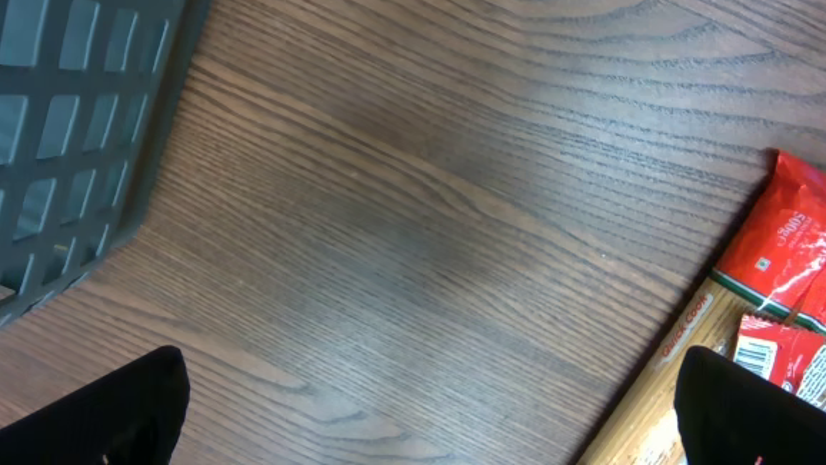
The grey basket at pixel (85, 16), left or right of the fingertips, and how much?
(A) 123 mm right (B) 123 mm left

(B)

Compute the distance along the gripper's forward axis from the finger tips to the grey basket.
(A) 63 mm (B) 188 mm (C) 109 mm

(C)

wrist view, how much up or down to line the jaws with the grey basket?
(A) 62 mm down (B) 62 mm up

(B)

